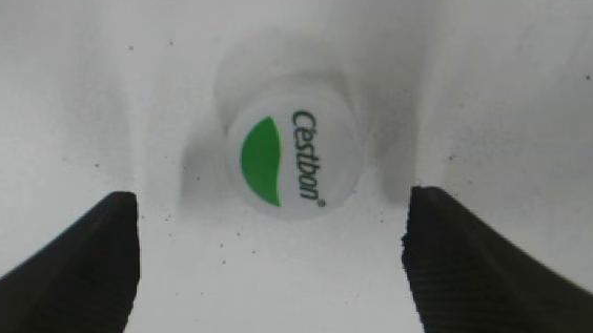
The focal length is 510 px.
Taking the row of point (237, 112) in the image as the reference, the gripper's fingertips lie below it.
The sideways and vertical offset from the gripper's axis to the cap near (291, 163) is 0.1 in to the right and 0.9 in up.
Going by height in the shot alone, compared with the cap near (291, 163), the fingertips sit lower.
